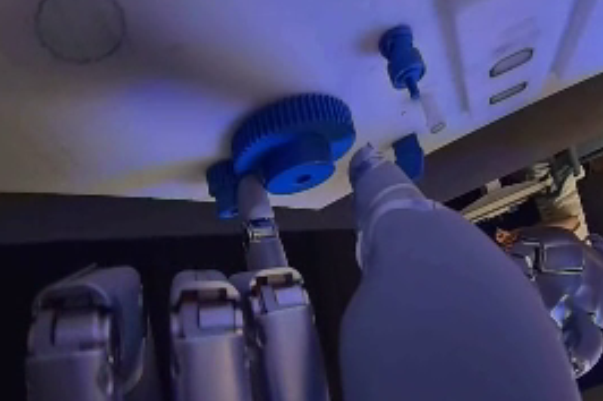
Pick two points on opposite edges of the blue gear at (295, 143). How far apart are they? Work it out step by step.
Real size ≈ 5.5 cm
Edge pixels: (234, 159), (355, 129)
Apparent size = √((355 - 234)² + (159 - 129)²) = 125 px
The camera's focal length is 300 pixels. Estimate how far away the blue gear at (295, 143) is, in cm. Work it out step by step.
Distance = focal length × real size / apparent size = 300 × 5.5 / 125 = 13.2 cm
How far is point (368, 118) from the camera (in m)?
0.160
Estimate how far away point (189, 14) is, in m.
0.065
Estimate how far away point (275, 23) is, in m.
0.080
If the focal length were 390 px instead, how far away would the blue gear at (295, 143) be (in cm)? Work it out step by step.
Distance = focal length × real size / apparent size = 390 × 5.5 / 125 = 17.2 cm
